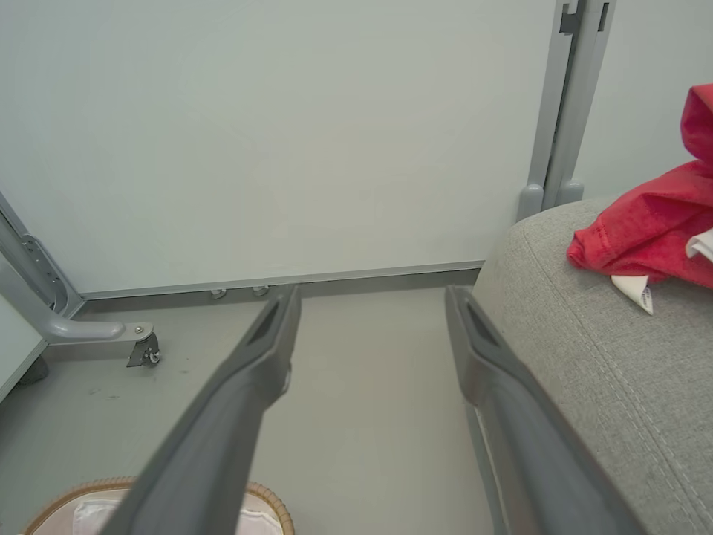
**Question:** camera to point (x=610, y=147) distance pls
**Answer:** approximately 590 millimeters

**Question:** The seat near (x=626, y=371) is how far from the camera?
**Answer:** approximately 226 millimeters

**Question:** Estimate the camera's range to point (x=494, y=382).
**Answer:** approximately 76 millimeters

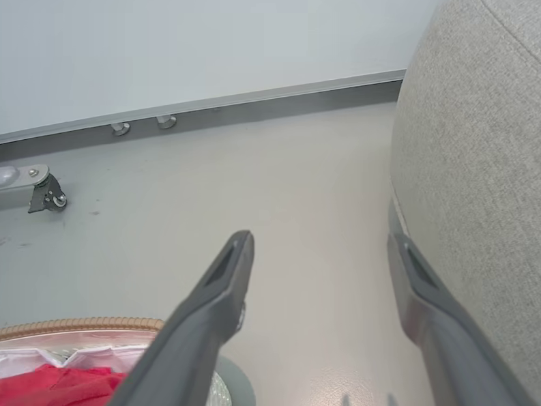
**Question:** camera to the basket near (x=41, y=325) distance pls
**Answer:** approximately 337 millimeters

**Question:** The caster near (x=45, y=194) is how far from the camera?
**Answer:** approximately 615 millimeters

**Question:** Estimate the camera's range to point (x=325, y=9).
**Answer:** approximately 507 millimeters

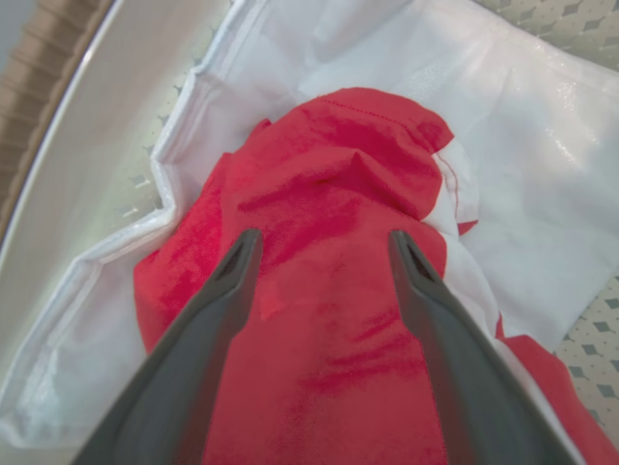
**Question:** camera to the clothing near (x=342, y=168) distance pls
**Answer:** approximately 141 millimeters

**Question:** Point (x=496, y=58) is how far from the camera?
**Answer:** approximately 154 millimeters

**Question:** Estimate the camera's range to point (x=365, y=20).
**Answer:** approximately 149 millimeters

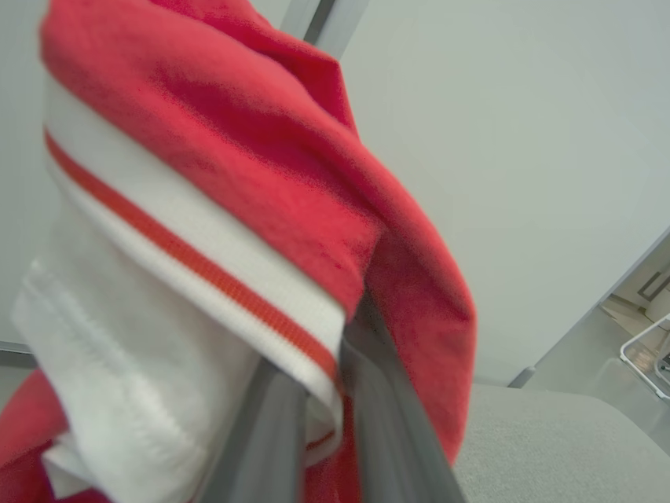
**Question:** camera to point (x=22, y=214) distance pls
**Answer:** approximately 499 millimeters

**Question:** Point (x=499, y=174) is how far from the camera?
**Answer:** approximately 721 millimeters

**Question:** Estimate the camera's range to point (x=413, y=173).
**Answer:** approximately 663 millimeters

